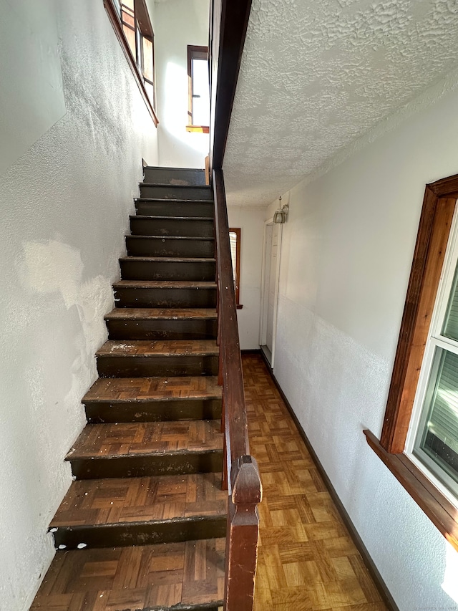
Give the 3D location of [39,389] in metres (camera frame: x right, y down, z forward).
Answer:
(-0.73, 0.32, 0.98)

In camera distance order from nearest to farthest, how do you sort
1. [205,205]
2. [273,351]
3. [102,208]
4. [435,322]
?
[435,322] < [102,208] < [205,205] < [273,351]

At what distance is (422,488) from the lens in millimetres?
1055

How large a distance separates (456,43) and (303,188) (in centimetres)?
161

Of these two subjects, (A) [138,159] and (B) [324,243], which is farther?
(A) [138,159]

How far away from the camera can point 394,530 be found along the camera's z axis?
3.94ft

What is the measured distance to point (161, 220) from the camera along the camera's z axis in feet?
7.06

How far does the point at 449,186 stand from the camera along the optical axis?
931 mm

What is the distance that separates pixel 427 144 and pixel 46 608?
89.2 inches

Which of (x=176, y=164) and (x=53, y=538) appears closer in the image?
(x=53, y=538)

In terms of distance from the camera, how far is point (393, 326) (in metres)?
1.22

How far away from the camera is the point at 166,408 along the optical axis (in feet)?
4.51

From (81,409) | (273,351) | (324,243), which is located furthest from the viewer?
(273,351)

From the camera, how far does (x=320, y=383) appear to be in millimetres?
1986

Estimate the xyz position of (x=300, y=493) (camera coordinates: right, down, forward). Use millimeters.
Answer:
(509, 1326, 1790)

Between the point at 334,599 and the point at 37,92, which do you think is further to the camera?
the point at 334,599

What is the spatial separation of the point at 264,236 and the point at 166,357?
9.38 ft

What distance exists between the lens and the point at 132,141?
2271 millimetres

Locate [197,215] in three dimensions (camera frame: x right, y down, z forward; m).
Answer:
(-0.29, -0.82, 2.30)

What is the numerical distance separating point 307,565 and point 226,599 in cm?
106

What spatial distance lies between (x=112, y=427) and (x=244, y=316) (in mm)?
2898

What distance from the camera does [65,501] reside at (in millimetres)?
1116

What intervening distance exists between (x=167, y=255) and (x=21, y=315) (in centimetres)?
131
